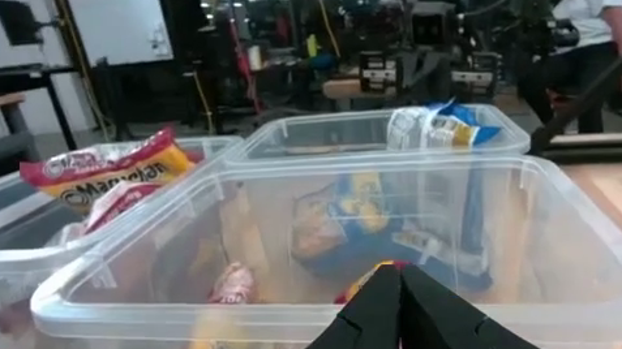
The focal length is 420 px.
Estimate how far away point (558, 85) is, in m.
2.199
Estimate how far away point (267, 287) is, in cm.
37.8
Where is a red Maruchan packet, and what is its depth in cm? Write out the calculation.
Pixel: (76, 176)
Opposite edges: (43, 191), (186, 156)
Size in pixels = √((186 - 43)² + (191 - 156)²) = 147 px
Actual size ≈ 12.0 cm
Depth = focal length × actual size / size in pixels = 420 × 12.0 / 147 = 34.3 cm
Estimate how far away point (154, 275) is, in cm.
25.4
